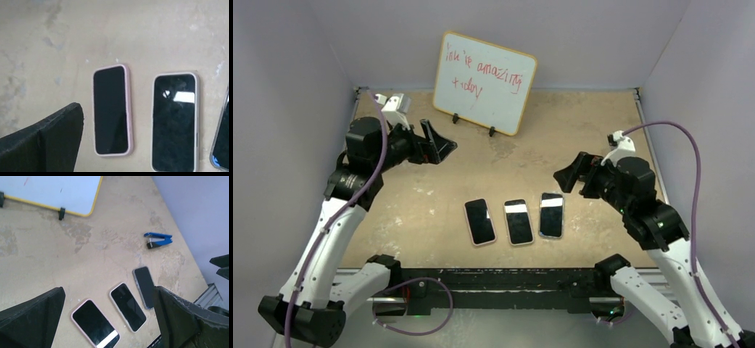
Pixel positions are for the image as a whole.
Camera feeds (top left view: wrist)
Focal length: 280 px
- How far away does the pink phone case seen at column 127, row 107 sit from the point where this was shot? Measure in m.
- It's roughly 0.460 m from the lens.
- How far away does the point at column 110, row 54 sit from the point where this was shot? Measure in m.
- It's roughly 0.510 m from the lens.
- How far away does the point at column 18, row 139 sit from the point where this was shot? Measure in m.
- It's roughly 0.103 m from the lens.
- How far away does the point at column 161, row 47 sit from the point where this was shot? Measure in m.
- It's roughly 0.444 m from the lens.
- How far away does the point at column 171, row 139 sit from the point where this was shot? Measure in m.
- It's roughly 0.404 m from the lens.
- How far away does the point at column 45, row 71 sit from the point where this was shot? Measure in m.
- It's roughly 0.614 m from the lens.
